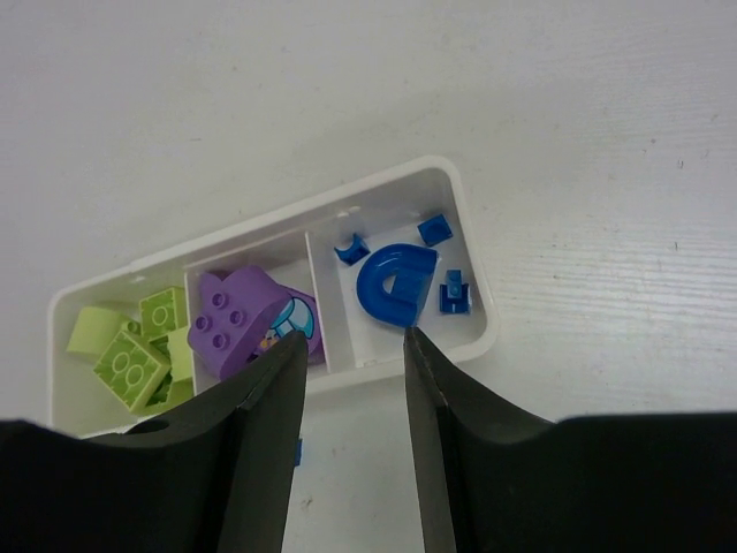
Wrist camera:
<question>Suppose the robot picks up the tiny blue brick seen at <435, 230>, then the purple block seen at <242, 304>. Which way does its hand move between the picks, right or left?</question>
<answer>left</answer>
<question>Facing the camera, which way do I nudge the purple block seen at <242, 304> so it gets nearer the tiny blue brick seen at <435, 230>, my left or right?</question>
<answer>left</answer>
